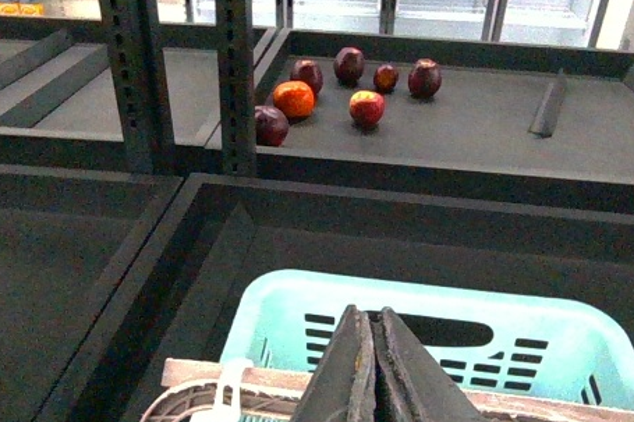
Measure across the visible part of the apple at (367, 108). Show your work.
True size: about 8.2 cm
Edge pixels: (367, 91), (367, 128)
Size in pixels = 128 - 91 = 37 px
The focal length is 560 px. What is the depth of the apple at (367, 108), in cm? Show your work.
Depth = focal length * true size / size in pixels = 560 * 8.2 / 37 = 124.1 cm
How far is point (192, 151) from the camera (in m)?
0.92
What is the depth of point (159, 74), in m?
0.83
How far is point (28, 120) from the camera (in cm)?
121.3
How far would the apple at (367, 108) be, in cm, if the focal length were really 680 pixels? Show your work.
Depth = focal length * true size / size in pixels = 680 * 8.2 / 37 = 150.7 cm
